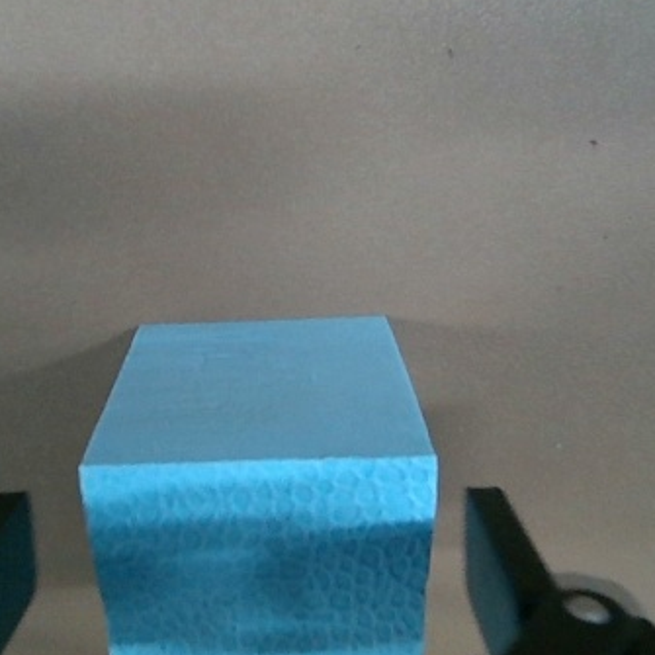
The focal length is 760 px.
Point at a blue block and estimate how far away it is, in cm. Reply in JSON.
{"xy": [262, 474], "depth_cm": 12.1}
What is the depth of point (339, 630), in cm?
13.0
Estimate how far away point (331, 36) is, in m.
0.16
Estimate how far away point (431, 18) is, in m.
0.16
